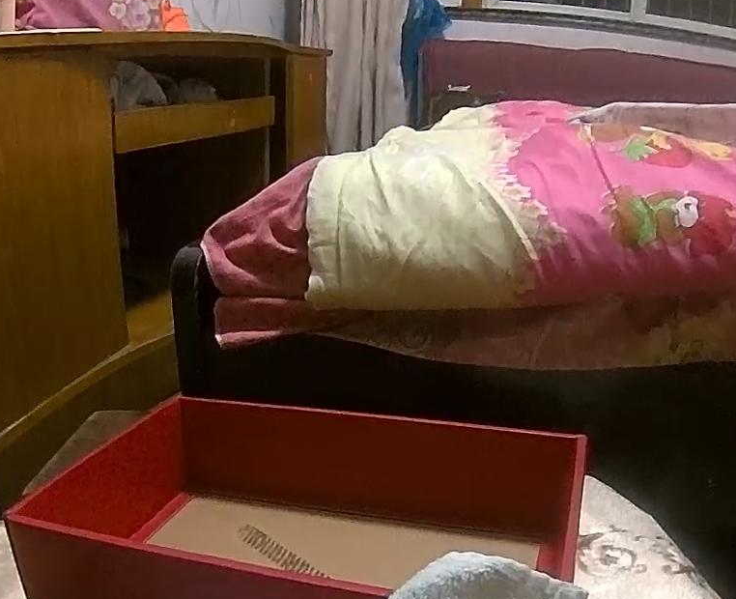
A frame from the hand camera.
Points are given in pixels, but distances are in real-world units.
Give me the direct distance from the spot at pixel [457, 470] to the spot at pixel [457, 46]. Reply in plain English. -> It's about 8.7 ft.
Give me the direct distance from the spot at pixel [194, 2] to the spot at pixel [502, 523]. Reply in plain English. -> It's about 7.2 ft.
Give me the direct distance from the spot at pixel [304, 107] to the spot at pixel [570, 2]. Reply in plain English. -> It's about 6.0 ft.
